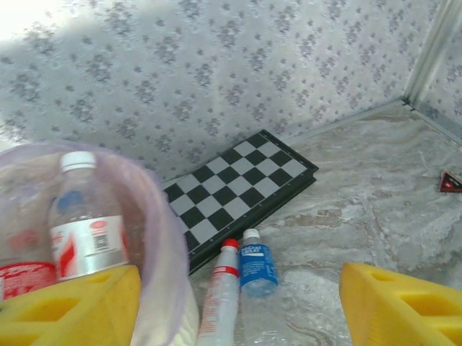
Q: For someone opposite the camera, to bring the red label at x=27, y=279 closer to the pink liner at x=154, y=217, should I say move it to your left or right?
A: left
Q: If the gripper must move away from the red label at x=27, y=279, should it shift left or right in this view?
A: right
